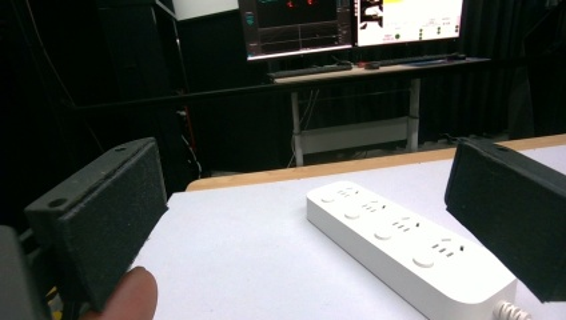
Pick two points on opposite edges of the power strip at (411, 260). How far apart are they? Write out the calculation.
Physical span ≈ 19.3 cm
Edges: (307, 209), (500, 304)
Apparent span = √((500 - 307)² + (304 - 209)²) = 215 px
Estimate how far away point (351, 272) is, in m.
0.263
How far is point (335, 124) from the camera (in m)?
2.401
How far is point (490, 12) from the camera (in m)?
2.159
